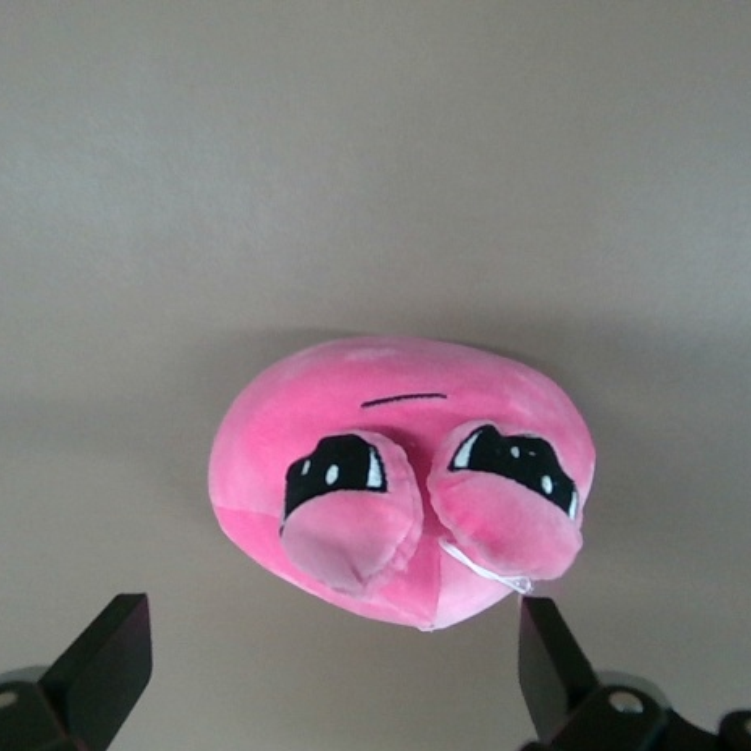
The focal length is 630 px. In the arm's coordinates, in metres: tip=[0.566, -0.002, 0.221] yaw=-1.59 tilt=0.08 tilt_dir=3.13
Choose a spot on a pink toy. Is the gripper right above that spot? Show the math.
Pink toy: at (402, 484)
Where the gripper would land: (341, 571)
Error right in the image ≈ 0.021 m
Error up in the image ≈ 0.023 m
Image right, in the arm's axes = (cos(yaw), sin(yaw)) = (cos(-1.59), sin(-1.59)) = (-0.019, -1.000)
Image up, in the arm's axes = (-sin(yaw), cos(yaw)) = (1.000, -0.019)
Move = error right × image right + error up × image up = 0.021 × (-0.019, -1.000) + 0.023 × (1.000, -0.019) = (0.023, -0.021) m
New position = tip + move = (0.566, -0.002) + (0.023, -0.021) = (0.589, -0.023) m
Distance to move = √(0.023² + (-0.021)²) = 0.031 m
Lined up (within 0.02 m)? 0.031 ≥ 0.02, so no
